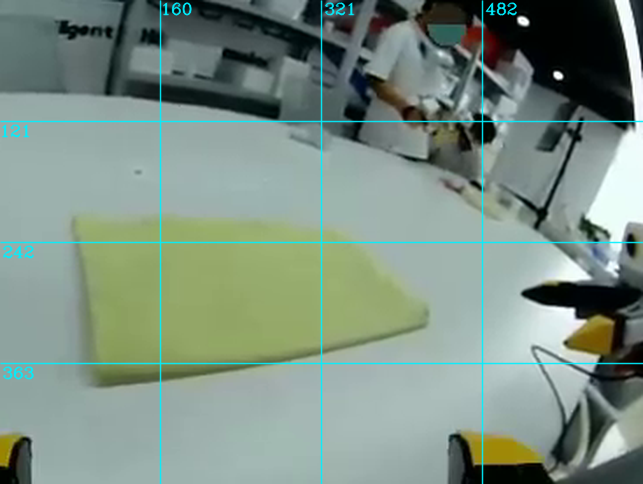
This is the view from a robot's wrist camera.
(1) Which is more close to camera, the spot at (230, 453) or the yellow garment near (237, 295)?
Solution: The spot at (230, 453), by the look of it.
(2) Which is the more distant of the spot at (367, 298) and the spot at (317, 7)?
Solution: The spot at (317, 7) is deeper.
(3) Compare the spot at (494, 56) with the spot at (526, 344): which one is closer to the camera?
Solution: That would be the spot at (526, 344).
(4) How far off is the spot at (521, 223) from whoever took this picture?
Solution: About 1.651 m from the camera.
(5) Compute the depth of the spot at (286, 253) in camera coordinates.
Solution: Its depth is about 0.440 m.
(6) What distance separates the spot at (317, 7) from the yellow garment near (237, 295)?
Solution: It's about 3.144 m.
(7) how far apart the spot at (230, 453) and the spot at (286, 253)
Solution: I get 0.266 m.
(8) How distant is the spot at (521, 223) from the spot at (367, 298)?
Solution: They're about 1.557 m apart.
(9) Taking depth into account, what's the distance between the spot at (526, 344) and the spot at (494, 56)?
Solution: I get 4.945 m.
